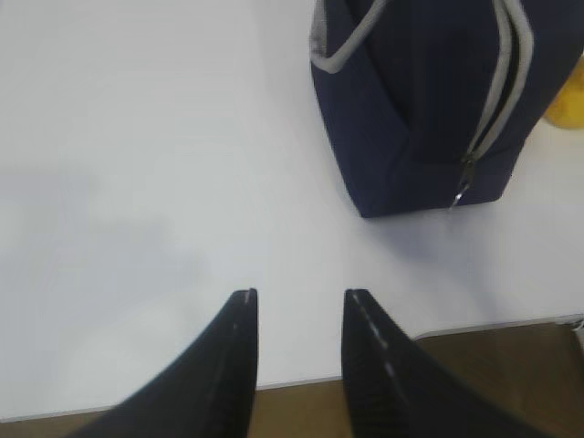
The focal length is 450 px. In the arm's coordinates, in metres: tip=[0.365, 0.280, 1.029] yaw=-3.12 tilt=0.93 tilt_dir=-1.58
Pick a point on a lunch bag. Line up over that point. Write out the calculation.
Lunch bag: at (429, 100)
Spot straight below the gripper: (282, 427)
Offset right in the image ≈ 0.091 m
Offset up in the image ≈ 0.180 m
Image right, in the arm's axes = (cos(yaw), sin(yaw)) = (cos(-3.12), sin(-3.12)) = (-1.000, -0.022)
Image up, in the arm's axes = (-sin(yaw), cos(yaw)) = (0.022, -1.000)
Move = offset right × image right + offset up × image up = 0.091 × (-1.000, -0.022) + 0.180 × (0.022, -1.000) = (-0.087, -0.182) m
New position = tip + move = (0.365, 0.280) + (-0.087, -0.182) = (0.278, 0.098) m
Length of the move = √((-0.087)² + (-0.182)²) = 0.202 m
Lined up already (within 0.02 m)? 0.202 ≥ 0.02, so no
